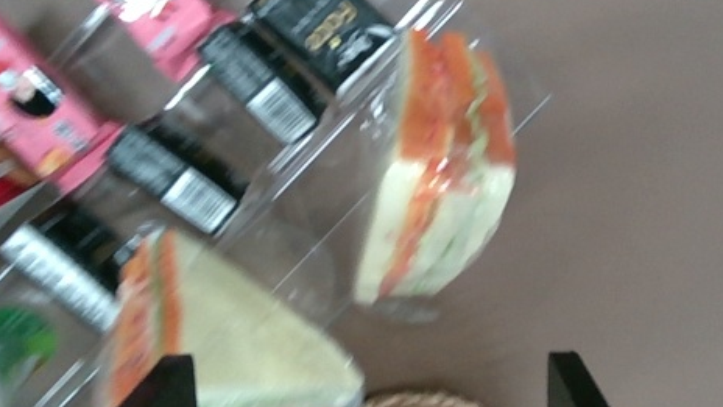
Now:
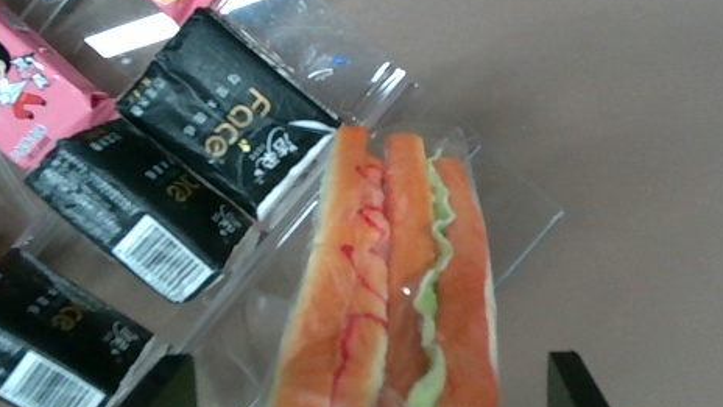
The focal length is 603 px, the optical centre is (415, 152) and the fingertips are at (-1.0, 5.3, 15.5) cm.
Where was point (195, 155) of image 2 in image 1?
[299, 47]
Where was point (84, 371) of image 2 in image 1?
[222, 186]
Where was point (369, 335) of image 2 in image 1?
[443, 126]
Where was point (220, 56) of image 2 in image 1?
out of view
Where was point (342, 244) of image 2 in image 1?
[422, 84]
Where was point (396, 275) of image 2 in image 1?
[454, 103]
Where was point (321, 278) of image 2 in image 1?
[413, 99]
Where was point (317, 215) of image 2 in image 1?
[395, 81]
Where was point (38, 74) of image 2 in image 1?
out of view
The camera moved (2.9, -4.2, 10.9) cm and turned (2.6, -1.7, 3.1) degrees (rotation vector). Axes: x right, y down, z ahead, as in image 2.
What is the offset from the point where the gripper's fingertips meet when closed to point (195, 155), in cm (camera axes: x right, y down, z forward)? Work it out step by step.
In image 1: (299, 47)
Lens distortion: small
Corrected for the turn = (299, 47) rotated by (-2.6, 1.7, -3.1) degrees = (313, 81)
Shift in x = 313 - 195 = 118 px
Pixels from centre = 313 - 415 = -102 px
Depth = (focal length * move right - pixels from centre * move ahead) / shift = (603 * 2.9 - (-102) * 10.9) / 118 = (1748.7 - (-1111.8)) / 118 = 2860.5 / 118 = 24.2 cm
Right of the camera = (x - centre x) * depth / focal length = (195 - 415) * 24.2 / 603 = -8.8 cm
Down from the camera = (y - centre y) * depth / focal length = (155 - 152) * 24.2 / 603 = 0.1 cm
From the fingertips = (right, down, depth) - fingertips = (-8.8, 0.1, 24.2) - (-1.0, 5.3, 15.5) = (-7.8, -5.2, 8.7) cm
Between the fingers? no
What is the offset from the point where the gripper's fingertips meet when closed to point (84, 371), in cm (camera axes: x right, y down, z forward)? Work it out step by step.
In image 1: (222, 186)
Lens distortion: small
Corrected for the turn = (222, 186) rotated by (-2.6, 1.7, -3.1) degrees = (244, 223)
Shift in x = 244 - 84 = 160 px
Pixels from centre = 244 - 415 = -171 px
Depth = (focal length * move right - pixels from centre * move ahead) / shift = (603 * 2.9 - (-171) * 10.9) / 160 = (1748.7 - (-1863.9)) / 160 = 3612.6 / 160 = 22.6 cm
Right of the camera = (x - centre x) * depth / focal length = (84 - 415) * 22.6 / 603 = -12.4 cm
Down from the camera = (y - centre y) * depth / focal length = (371 - 152) * 22.6 / 603 = 8.2 cm
From the fingertips = (right, down, depth) - fingertips = (-12.4, 8.2, 22.6) - (-1.0, 5.3, 15.5) = (-11.4, 2.9, 7.1) cm
Between the fingers? no
